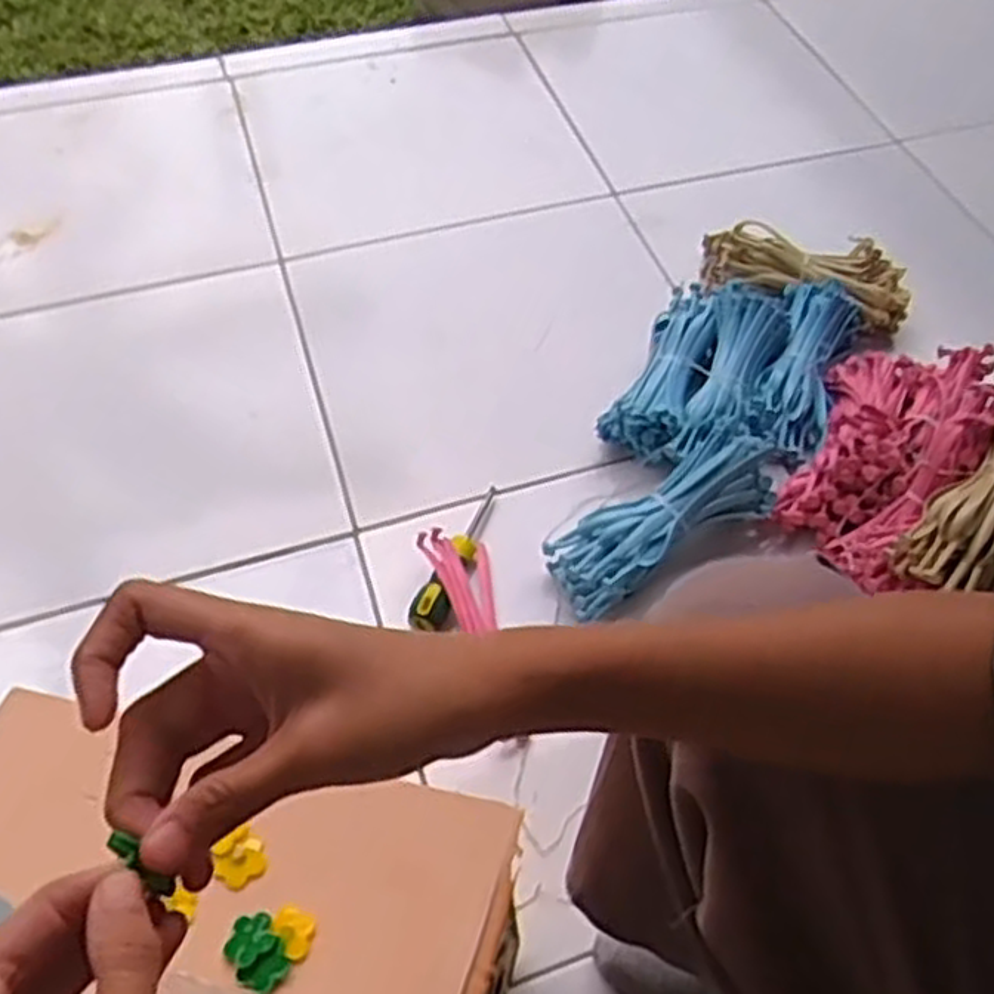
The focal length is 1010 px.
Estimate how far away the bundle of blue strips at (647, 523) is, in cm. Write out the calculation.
Edges: (558, 589), (773, 450)
Actual span ~ 22.0 cm
Span in pixels = sqrt((773 - 558)**2 + (589 - 450)**2) = 256 px
Distance from the camera = focal length * actual span / span in pixels = 1010 * 22.0 / 256 = 86.8 cm
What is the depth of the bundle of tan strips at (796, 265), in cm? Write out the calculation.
Edges: (702, 239), (910, 300)
Actual span ~ 23.2 cm
Span in pixels = sqrt((910 - 702)**2 + (300 - 239)**2) = 217 px
Distance from the camera = focal length * actual span / span in pixels = 1010 * 23.2 / 217 = 108.0 cm
